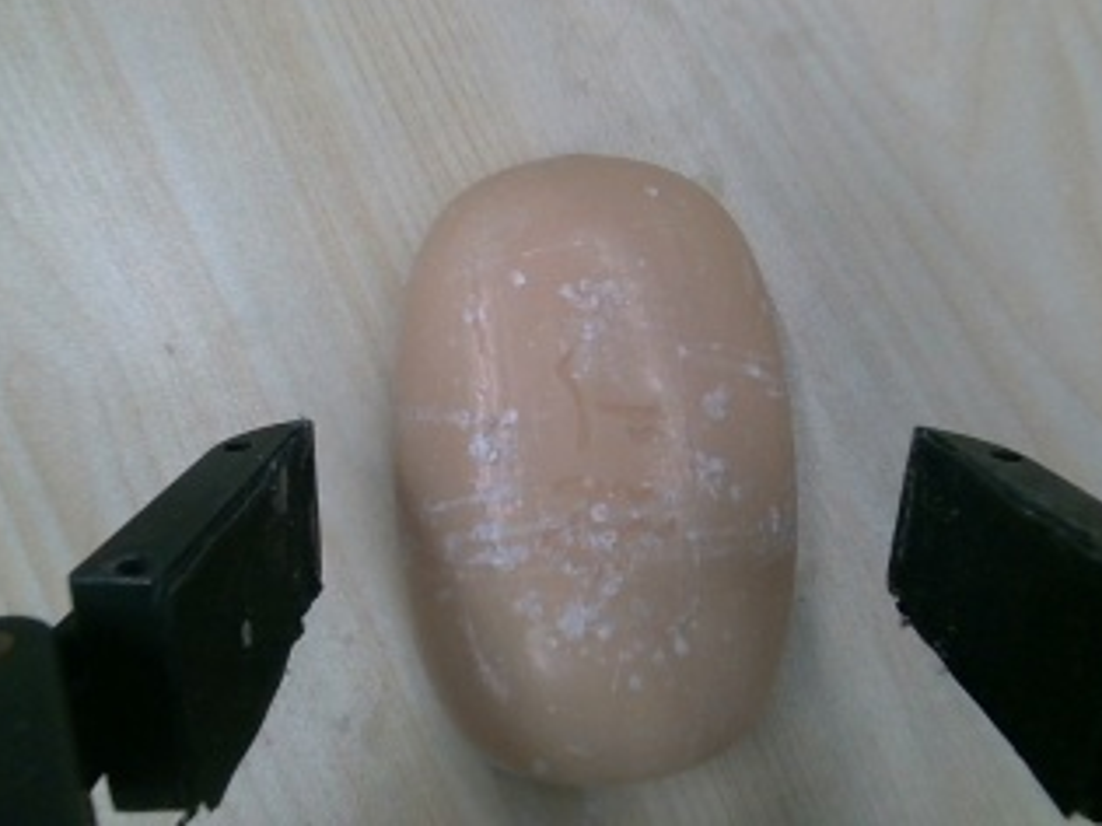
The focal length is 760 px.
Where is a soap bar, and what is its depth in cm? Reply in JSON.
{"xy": [596, 442], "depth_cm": 10.1}
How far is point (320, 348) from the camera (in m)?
0.128
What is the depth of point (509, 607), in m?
0.100
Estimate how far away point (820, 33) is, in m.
0.133
